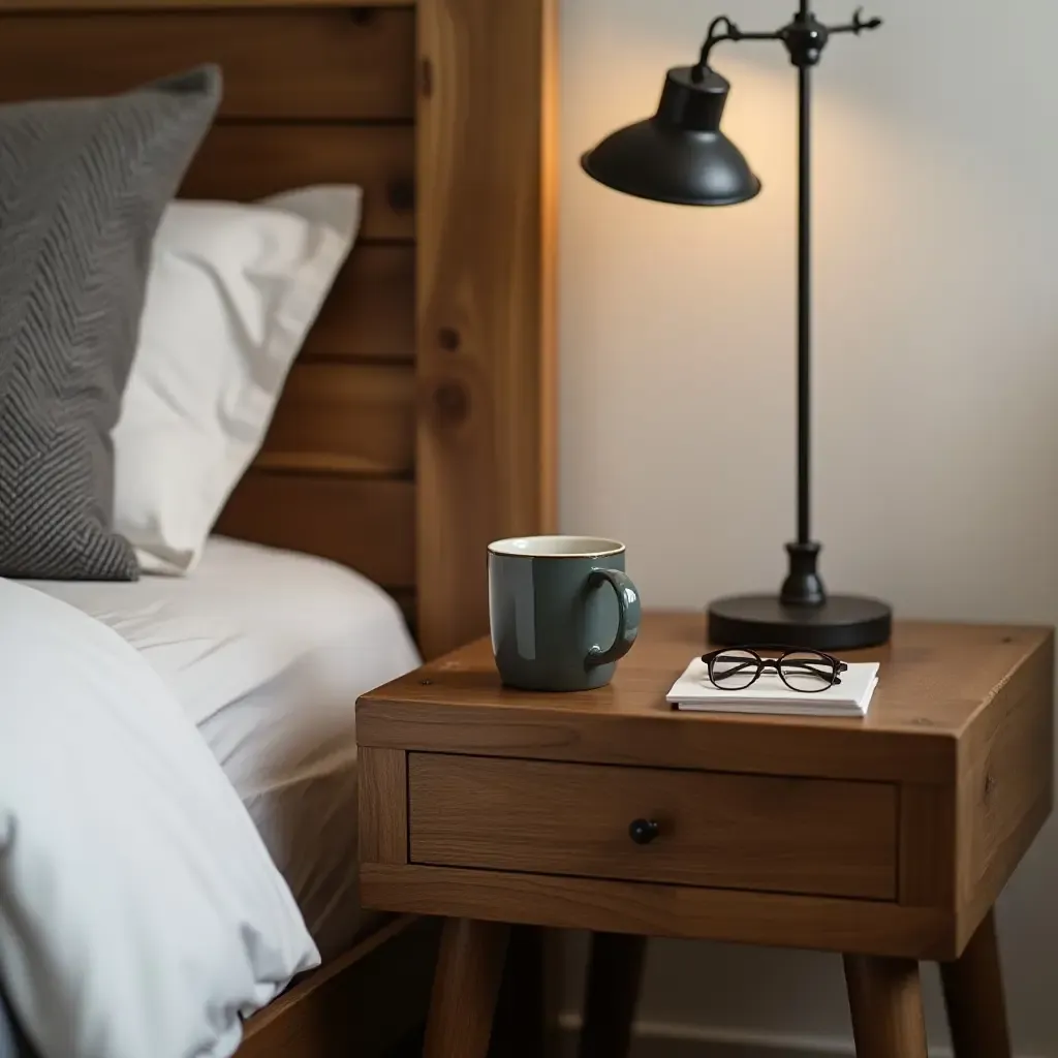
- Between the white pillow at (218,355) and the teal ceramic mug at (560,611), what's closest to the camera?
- the teal ceramic mug
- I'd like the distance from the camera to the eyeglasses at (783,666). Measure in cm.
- 201.3 cm
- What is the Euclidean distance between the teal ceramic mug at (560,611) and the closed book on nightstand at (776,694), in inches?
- 7.3 in
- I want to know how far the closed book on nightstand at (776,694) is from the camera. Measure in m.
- 1.921 m
